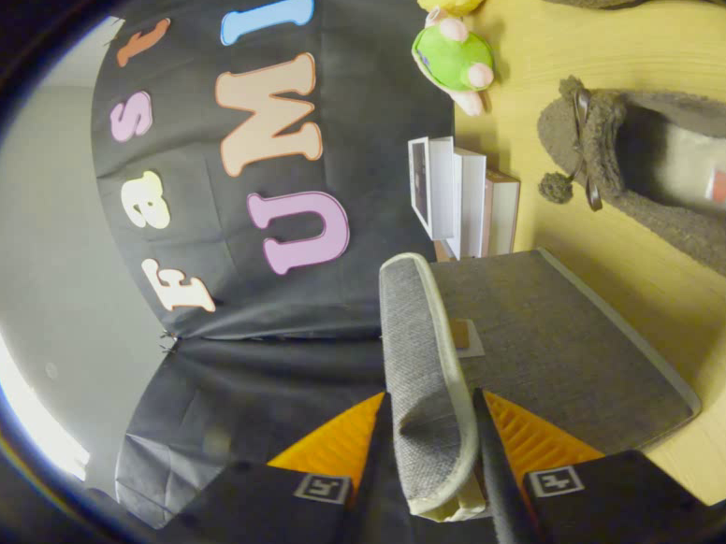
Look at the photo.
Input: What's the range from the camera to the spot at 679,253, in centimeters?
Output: roughly 12.3 cm
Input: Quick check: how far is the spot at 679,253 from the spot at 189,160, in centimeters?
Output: roughly 114.2 cm
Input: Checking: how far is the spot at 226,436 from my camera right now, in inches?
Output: roughly 31.6 in
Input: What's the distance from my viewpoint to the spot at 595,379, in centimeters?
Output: roughly 13.4 cm
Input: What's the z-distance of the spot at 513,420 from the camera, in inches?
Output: roughly 3.9 in
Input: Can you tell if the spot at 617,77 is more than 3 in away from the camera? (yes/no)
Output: yes
